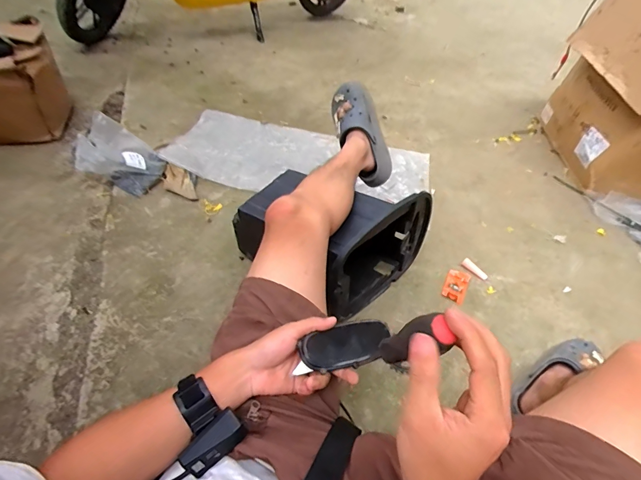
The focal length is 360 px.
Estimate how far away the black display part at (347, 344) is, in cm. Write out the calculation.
Edge pixels: (297, 350), (390, 335)
True size ≈ 11.8 cm
Size in pixels = √((390 − 297)² + (350 − 335)²) = 94 px
Depth = focal length × true size / size in pixels = 360 × 11.8 / 94 = 45.2 cm
